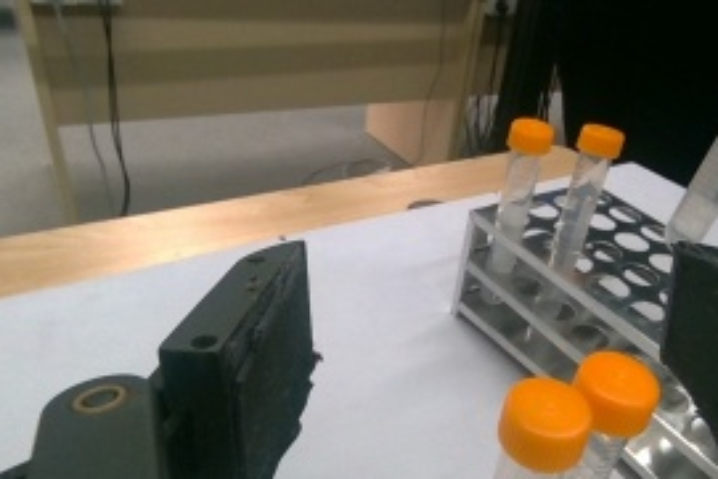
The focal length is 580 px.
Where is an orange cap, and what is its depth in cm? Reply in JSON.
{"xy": [544, 416], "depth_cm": 13.1}
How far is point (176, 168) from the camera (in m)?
1.977
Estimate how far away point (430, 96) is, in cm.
179.6
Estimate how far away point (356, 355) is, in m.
0.315
